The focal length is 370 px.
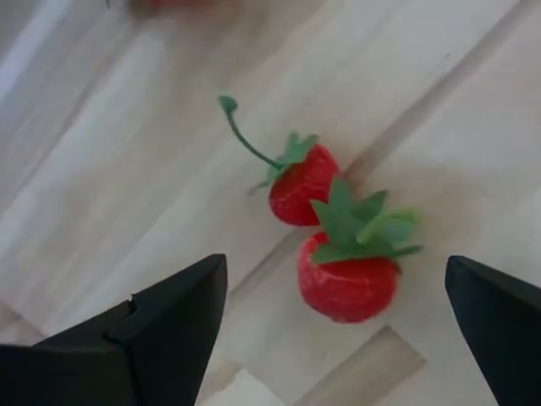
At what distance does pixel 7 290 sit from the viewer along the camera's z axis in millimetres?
156

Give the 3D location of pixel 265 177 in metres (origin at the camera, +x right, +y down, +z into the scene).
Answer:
(-0.002, -0.009, 0.130)

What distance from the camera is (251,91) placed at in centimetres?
12.6

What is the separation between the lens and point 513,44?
0.109 m

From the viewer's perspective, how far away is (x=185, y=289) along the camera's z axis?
3.24 inches

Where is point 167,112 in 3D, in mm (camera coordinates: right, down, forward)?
(-36, -32, 132)

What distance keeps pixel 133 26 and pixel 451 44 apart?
0.346 feet

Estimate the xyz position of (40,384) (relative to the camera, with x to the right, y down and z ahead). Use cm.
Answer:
(-2.6, 2.1, 4.3)

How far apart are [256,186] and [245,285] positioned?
1.50 inches

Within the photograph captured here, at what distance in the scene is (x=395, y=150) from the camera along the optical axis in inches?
4.77

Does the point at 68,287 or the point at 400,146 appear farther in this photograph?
the point at 68,287

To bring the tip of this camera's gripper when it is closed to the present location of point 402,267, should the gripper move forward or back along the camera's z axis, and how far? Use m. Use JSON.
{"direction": "forward", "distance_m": 0.020}

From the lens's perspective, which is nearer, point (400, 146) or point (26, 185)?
point (400, 146)

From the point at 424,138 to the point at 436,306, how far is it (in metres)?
0.061

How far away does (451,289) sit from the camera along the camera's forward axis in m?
0.100

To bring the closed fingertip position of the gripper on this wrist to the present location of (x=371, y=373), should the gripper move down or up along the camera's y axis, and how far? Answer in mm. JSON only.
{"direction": "down", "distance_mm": 46}

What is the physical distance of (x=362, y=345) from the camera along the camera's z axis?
136 mm

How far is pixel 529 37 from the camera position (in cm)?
10.8

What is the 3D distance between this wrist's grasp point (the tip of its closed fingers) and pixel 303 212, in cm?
2.1

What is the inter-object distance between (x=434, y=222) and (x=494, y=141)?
0.033 m

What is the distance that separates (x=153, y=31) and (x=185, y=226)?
68 millimetres

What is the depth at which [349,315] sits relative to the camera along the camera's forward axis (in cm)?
10.8

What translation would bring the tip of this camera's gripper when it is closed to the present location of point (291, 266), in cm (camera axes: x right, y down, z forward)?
(-1.3, 0.3, 2.7)

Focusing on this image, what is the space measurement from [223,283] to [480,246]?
89 mm

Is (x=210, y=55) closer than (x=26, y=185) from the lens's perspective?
Yes
